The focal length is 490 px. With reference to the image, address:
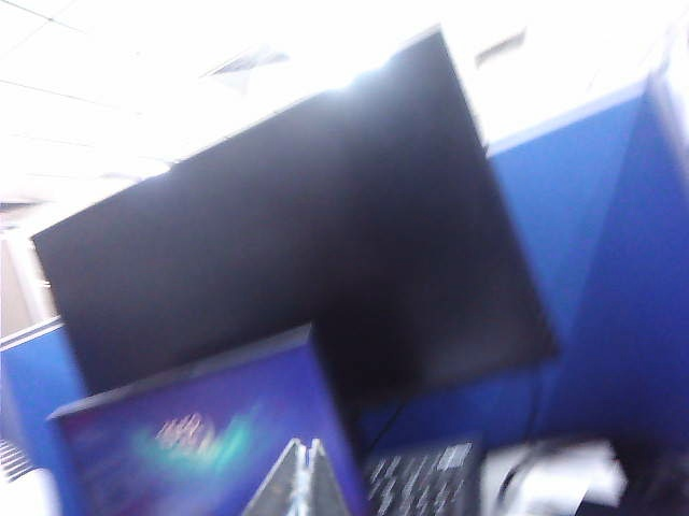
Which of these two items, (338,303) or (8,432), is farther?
(8,432)

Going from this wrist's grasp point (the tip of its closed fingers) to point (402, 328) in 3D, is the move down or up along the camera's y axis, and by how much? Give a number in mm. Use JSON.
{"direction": "down", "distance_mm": 44}

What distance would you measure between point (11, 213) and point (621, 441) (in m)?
4.07

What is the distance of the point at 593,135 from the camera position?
2.004ft

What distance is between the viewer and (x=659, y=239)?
1.974ft

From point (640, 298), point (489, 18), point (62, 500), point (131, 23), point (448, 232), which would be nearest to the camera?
point (448, 232)

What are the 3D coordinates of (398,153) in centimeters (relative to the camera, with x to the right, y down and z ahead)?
(5.2, -11.1, 52.8)

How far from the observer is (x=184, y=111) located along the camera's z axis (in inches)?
137.33

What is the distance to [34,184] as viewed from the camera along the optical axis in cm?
359.0

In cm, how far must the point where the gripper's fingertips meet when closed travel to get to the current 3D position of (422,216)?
44.8

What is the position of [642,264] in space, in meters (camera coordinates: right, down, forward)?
(0.361, 0.011, 0.610)

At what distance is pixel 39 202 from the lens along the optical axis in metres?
3.69

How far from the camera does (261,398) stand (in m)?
0.45

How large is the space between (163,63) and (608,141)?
3410mm

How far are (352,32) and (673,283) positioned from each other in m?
2.90

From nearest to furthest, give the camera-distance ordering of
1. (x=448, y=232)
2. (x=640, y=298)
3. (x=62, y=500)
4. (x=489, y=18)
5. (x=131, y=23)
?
(x=448, y=232) < (x=640, y=298) < (x=62, y=500) < (x=489, y=18) < (x=131, y=23)

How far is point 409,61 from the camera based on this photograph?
0.51 meters

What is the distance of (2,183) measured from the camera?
3.45 meters

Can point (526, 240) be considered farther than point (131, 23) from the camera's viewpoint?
No

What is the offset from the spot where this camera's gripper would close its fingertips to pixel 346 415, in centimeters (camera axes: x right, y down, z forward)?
(0.4, 15.2, 48.5)

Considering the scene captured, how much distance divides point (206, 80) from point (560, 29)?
227.2 centimetres

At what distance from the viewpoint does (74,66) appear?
3171mm

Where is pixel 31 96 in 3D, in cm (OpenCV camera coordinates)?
(-205.9, -103.6, 316.7)

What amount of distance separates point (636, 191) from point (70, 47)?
11.457 ft

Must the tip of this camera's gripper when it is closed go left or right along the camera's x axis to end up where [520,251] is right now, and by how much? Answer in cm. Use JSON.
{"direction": "right", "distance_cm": 18.4}

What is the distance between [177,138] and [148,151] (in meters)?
0.25
